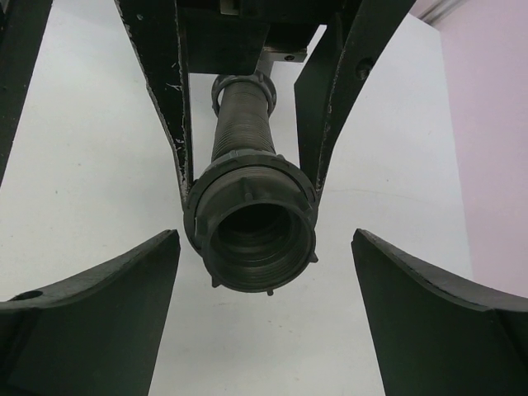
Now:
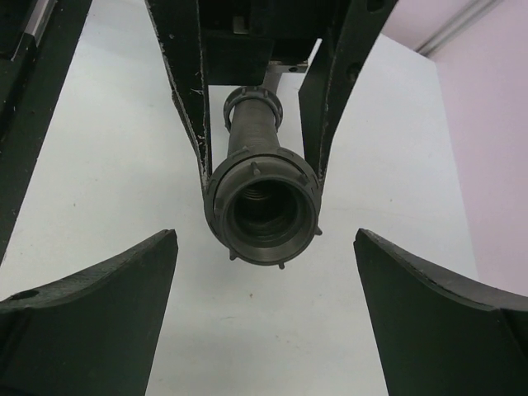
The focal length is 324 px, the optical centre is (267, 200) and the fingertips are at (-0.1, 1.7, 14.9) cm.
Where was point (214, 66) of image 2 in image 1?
[195, 51]
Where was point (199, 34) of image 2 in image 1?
[175, 15]
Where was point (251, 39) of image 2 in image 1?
[241, 21]
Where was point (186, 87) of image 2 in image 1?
[160, 82]
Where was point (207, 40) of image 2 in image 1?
[186, 21]
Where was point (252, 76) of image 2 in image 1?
[241, 64]
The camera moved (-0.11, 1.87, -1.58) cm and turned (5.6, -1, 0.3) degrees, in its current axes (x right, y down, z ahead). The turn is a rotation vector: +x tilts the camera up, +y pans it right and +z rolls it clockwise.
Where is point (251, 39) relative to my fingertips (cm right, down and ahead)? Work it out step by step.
Match in image 1: (241, 21)
Lens distortion: small
Without the rotation = (241, 21) rotated by (-5.6, 1, -0.3) degrees = (247, 61)
Shift in y = 61 − 39 = 22 px
Pixels from centre = 61 − 200 = -139 px
Depth = (focal length × move down − pixels from centre × move ahead) ÷ shift = (324 × 1.87 − (-139) × (-1.58)) ÷ 22 = (605.88 − 219.62) ÷ 22 = 386.26 ÷ 22 = 17.6 cm
Right of the camera = (x − centre x) × depth ÷ focal length = (251 − 267) × 17.6 ÷ 324 = -0.9 cm
Down from the camera = (y − centre y) × depth ÷ focal length = (39 − 200) × 17.6 ÷ 324 = -8.7 cm
Offset = (right, down, depth) − fingertips = (-0.9, -8.7, 17.6) − (-0.1, 1.7, 14.9) = (-0.8, -10.4, 2.7) cm
Would closing now pinch that exact spot? no
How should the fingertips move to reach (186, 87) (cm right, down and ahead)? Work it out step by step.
Match in image 1: (160, 82)
Lens distortion: small
Without the rotation = (160, 82) rotated by (-5.6, 1, -0.3) degrees = (169, 118)
Shift in y = 118 − 87 = 31 px
Pixels from centre = 118 − 200 = -82 px
Depth = (focal length × move down − pixels from centre × move ahead) ÷ shift = (324 × 1.87 − (-82) × (-1.58)) ÷ 31 = (605.88 − 129.56) ÷ 31 = 476.32 ÷ 31 = 15.4 cm
Right of the camera = (x − centre x) × depth ÷ focal length = (186 − 267) × 15.4 ÷ 324 = -3.9 cm
Down from the camera = (y − centre y) × depth ÷ focal length = (87 − 200) × 15.4 ÷ 324 = -5.4 cm
Offset = (right, down, depth) − fingertips = (-3.9, -5.4, 15.4) − (-0.1, 1.7, 14.9) = (-3.8, -7.1, 0.5) cm
Would closing now pinch that exact spot? no
